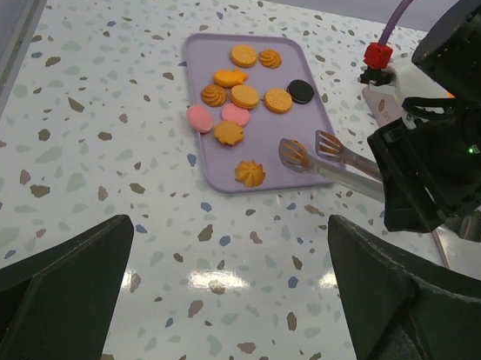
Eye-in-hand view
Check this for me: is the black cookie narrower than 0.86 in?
No
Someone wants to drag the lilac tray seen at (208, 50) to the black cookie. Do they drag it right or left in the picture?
Right
